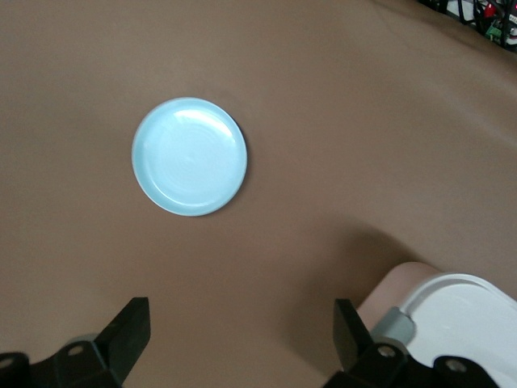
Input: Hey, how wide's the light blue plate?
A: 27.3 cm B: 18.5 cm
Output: B
